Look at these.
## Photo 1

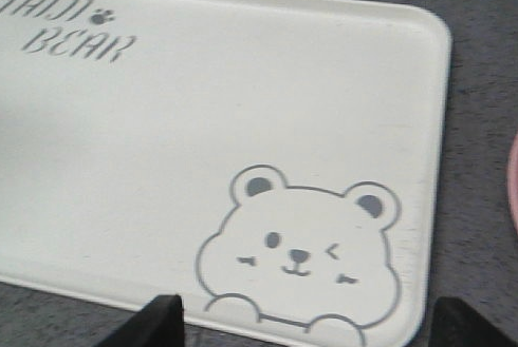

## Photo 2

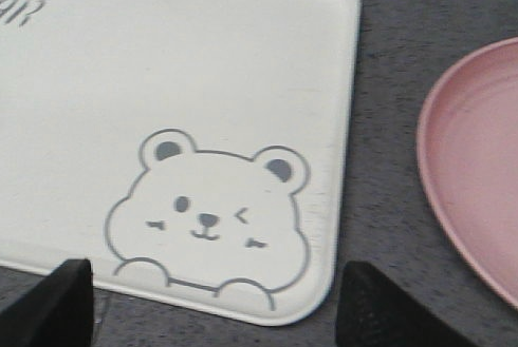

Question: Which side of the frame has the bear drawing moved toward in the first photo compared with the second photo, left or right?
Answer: right

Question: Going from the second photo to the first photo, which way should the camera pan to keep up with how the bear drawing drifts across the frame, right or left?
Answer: right

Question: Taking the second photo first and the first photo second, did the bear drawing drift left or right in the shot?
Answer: right

